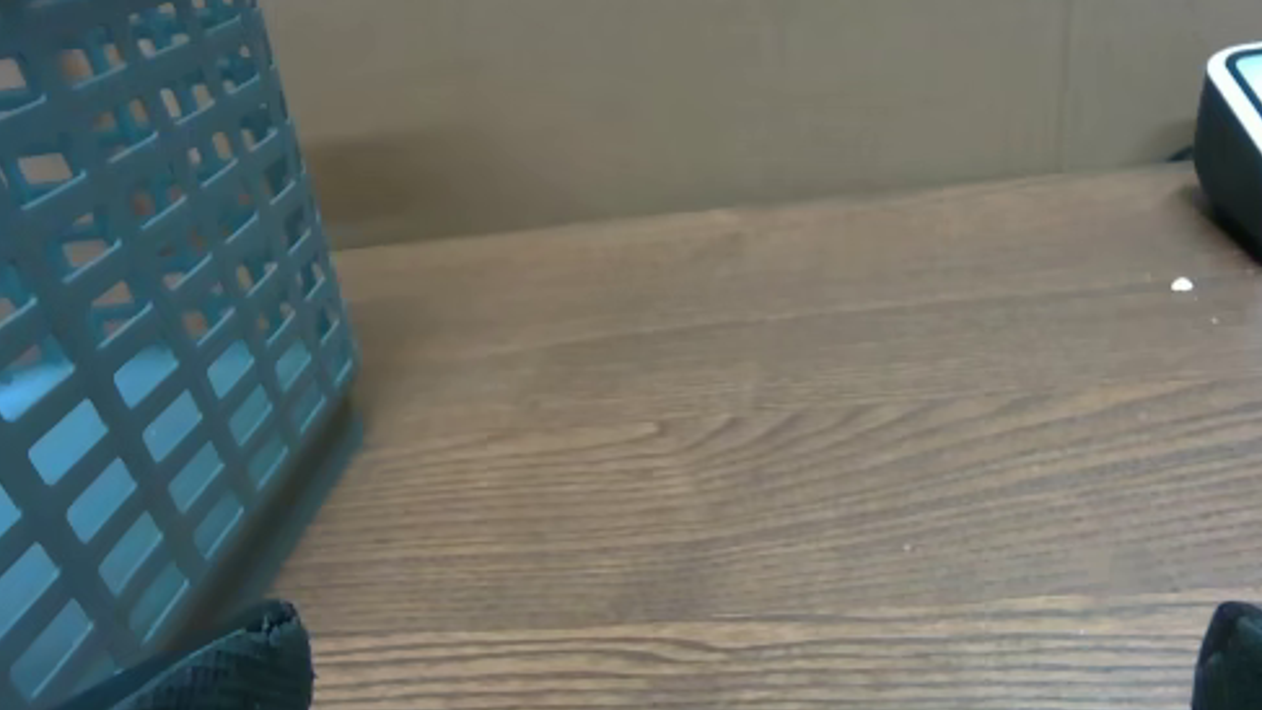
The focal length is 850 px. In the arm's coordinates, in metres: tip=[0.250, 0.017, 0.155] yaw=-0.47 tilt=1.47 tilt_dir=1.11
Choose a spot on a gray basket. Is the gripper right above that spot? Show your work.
Gray basket: pixel (133, 351)
Where the gripper would land: below the picture
Error right in the picture ≈ -0.199 m
Error up in the picture ≈ 0.162 m
Picture right, in the arm's axes = (cos(yaw), sin(yaw)) = (cos(-0.47), sin(-0.47)) = (0.892, -0.453)
Picture up, in the arm's axes = (-sin(yaw), cos(yaw)) = (0.453, 0.892)
Move = error right × picture right + error up × picture up = -0.199 × (0.892, -0.453) + 0.162 × (0.453, 0.892) = (-0.104, 0.235) m
New position = tip + move = (0.250, 0.017) + (-0.104, 0.235) = (0.146, 0.252) m
Distance to move = √((-0.104)² + 0.235²) = 0.257 m
Lined up (within 0.02 m)? 0.257 ≥ 0.02, so no
